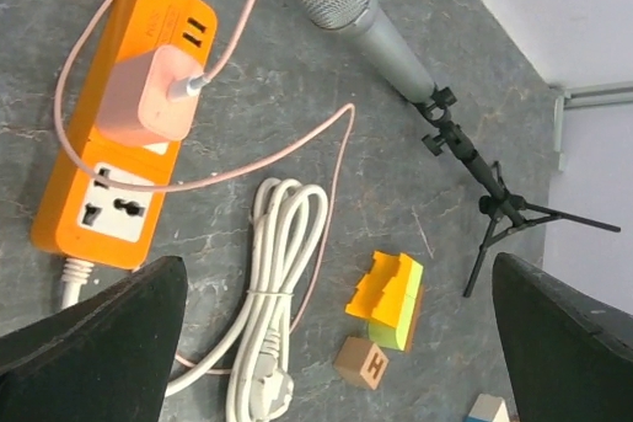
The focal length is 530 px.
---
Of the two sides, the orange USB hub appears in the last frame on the left.
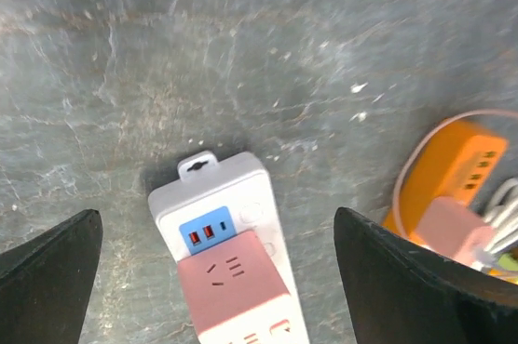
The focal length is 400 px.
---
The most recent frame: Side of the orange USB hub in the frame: right.
